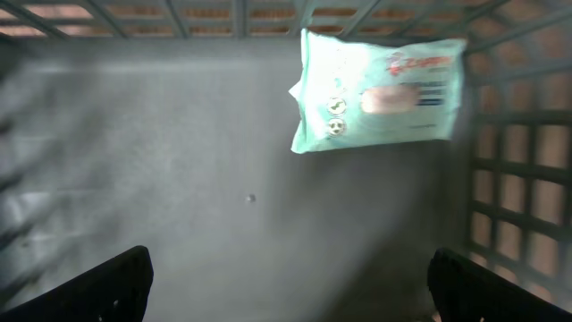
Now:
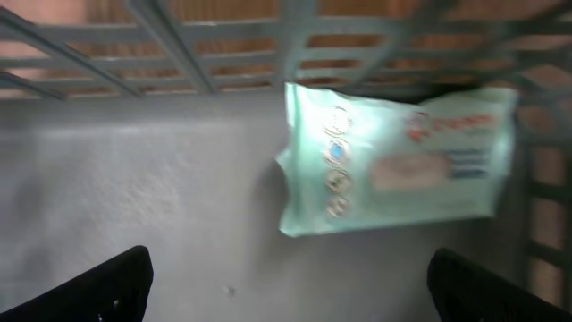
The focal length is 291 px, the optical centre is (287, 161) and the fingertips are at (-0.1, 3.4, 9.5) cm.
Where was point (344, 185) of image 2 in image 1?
[341, 109]
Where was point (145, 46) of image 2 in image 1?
out of view
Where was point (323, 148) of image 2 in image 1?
[327, 79]
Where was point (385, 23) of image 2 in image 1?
out of view
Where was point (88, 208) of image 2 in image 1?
[140, 130]
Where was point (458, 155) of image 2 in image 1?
[424, 87]
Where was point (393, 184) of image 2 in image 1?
[377, 109]
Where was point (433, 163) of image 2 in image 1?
[406, 92]
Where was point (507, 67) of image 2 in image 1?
[458, 20]
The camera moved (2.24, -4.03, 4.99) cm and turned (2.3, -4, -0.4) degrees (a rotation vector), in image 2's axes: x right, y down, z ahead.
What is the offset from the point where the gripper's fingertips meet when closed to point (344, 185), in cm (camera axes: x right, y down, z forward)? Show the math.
In image 1: (341, 109)
Lens distortion: small
With the camera's turn undone = (341, 109) rotated by (-2.3, 4, 0.4) degrees = (362, 121)
Parallax in y = 121 - 185 = -64 px
Pixels from centre = 121 - 161 = -40 px
Depth = (focal length * move down - pixels from centre * move ahead) / parallax = (291 * (-4.03) - (-40) * 4.99) / (-64) = (-1172.73 - (-199.6)) / (-64) = -973.13 / (-64) = 15.2 cm
Right of the camera = (x - centre x) * depth / focal length = (344 - 287) * 15.2 / 291 = 3.0 cm
Down from the camera = (y - centre y) * depth / focal length = (185 - 161) * 15.2 / 291 = 1.3 cm
From the fingertips = (right, down, depth) - fingertips = (3.0, 1.3, 15.2) - (-0.1, 3.4, 9.5) = (3.1, -2.1, 5.7) cm
If I closed now, would that point be between the fingertips? no
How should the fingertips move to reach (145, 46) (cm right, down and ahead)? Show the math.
In image 1: out of view, so can't triangulate
Depth by eye: about 8.9 cm
Right of the camera = (x - centre x) * depth / focal length = (145 - 287) * 8.9 / 291 = -4.3 cm
Down from the camera = (y - centre y) * depth / focal length = (46 - 161) * 8.9 / 291 = -3.5 cm
From the fingertips = (right, down, depth) - fingertips = (-4.3, -3.5, 8.9) - (-0.1, 3.4, 9.5) = (-4.2, -6.9, -0.6) cm
If I closed now, would that point be between the fingertips? no
